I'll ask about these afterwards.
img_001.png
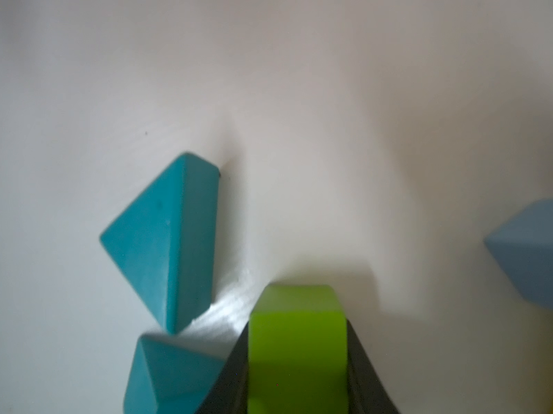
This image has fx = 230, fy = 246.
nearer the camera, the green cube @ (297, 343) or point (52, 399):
green cube @ (297, 343)
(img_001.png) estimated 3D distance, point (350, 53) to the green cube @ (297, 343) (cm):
11.2
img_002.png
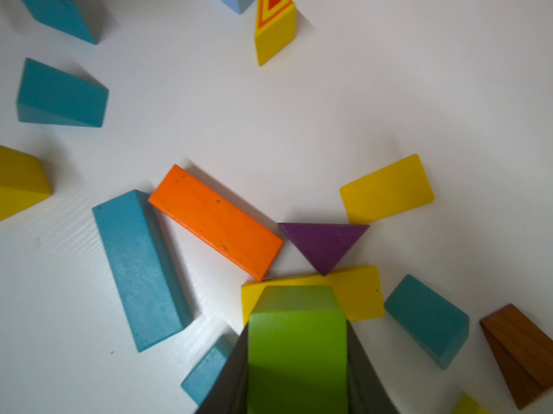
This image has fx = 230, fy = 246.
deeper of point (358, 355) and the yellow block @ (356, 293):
yellow block @ (356, 293)
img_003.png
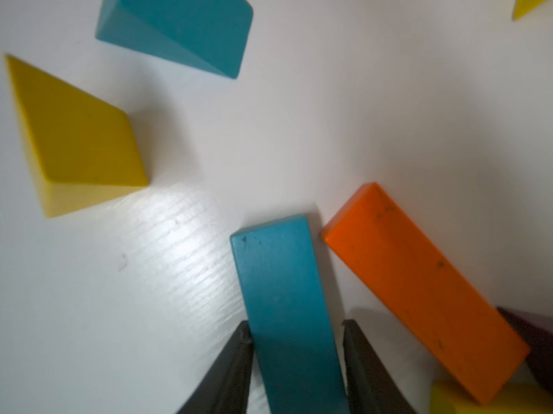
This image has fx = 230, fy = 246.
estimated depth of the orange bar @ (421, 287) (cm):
8.7
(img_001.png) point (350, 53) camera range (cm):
10.2
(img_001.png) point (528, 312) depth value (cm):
8.8
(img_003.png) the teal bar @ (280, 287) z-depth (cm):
8.9
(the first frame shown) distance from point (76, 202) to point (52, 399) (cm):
7.7
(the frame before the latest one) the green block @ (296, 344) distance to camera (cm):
7.5
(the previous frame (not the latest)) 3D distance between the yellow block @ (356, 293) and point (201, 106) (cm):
17.1
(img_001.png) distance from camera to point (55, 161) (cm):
11.2
